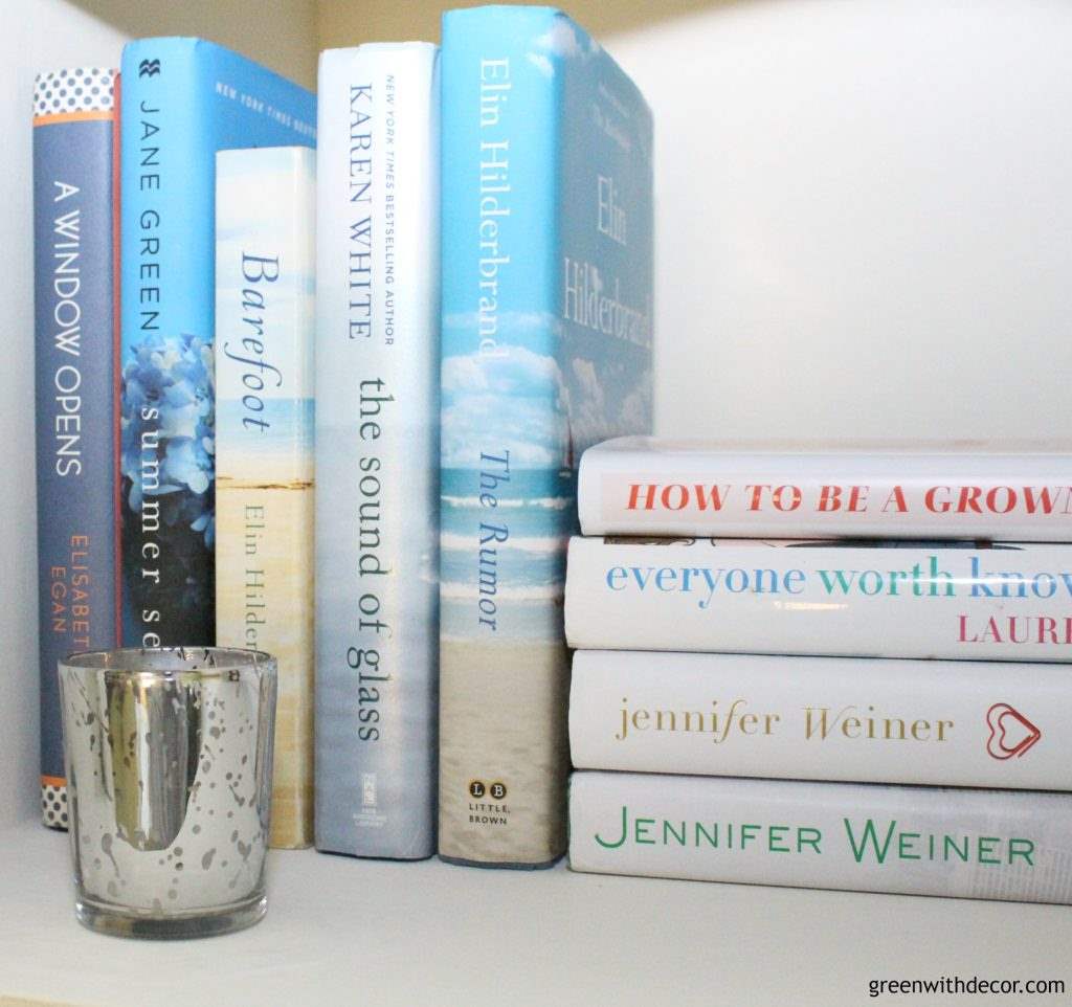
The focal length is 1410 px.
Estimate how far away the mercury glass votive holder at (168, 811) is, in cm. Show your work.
Endpoints: (168, 648), (168, 939)
Actual size: about 10.3 cm
Apparent size = 939 - 648 = 291 px
Distance from the camera = focal length * actual size / apparent size = 1410 * 10.3 / 291 = 49.9 cm
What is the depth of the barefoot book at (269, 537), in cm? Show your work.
Endpoints: (273, 150), (273, 847)
Actual size: about 30.7 cm
Apparent size = 847 - 150 = 697 px
Distance from the camera = focal length * actual size / apparent size = 1410 * 30.7 / 697 = 62.1 cm
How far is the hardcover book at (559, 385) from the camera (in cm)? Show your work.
Endpoints: (543, 5), (543, 866)
Actual size: about 35.9 cm
Apparent size = 866 - 5 = 861 px
Distance from the camera = focal length * actual size / apparent size = 1410 * 35.9 / 861 = 58.8 cm
